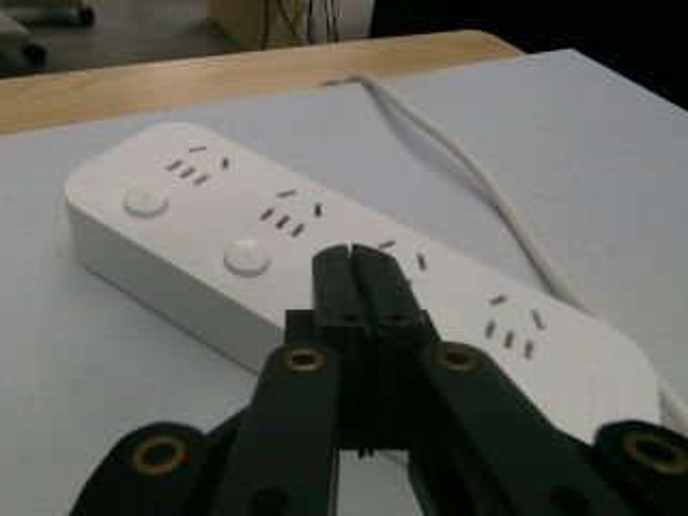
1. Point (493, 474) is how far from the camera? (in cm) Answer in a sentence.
As far as I can tell, point (493, 474) is 5.3 cm from the camera.
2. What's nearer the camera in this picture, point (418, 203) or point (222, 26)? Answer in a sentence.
Between point (418, 203) and point (222, 26), the lens is nearest to point (418, 203).
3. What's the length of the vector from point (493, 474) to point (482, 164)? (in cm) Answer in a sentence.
In the real scene, point (493, 474) and point (482, 164) are separated by 22.4 cm, point to point.
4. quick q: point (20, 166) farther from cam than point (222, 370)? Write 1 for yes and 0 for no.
1
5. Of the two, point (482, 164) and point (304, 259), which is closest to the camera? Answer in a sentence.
The nearer to the camera, of point (482, 164) and point (304, 259), is point (304, 259).
